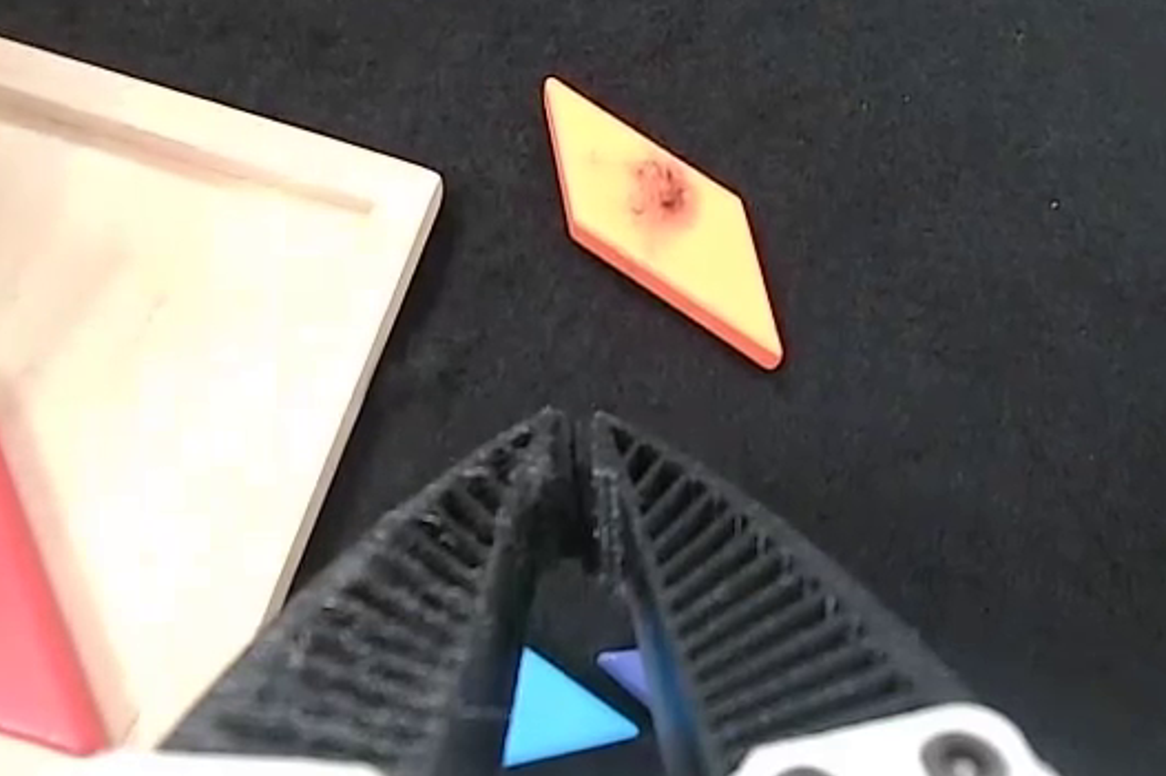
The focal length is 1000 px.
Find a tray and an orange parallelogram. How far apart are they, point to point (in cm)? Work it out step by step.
Tray: at (184, 345), depth ≈ 18.0 cm
Orange parallelogram: at (667, 215), depth ≈ 19.9 cm
Gap in the image plane ≈ 9.0 cm
Depth gap = 19.9 − 18.0 = 1.9 cm
Distance = √(gap in the image plane² + depth gap²) = √(9.0² + 1.9²) = 9.2 cm
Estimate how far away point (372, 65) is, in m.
0.213
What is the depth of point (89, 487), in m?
0.168
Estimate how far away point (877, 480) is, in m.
0.193
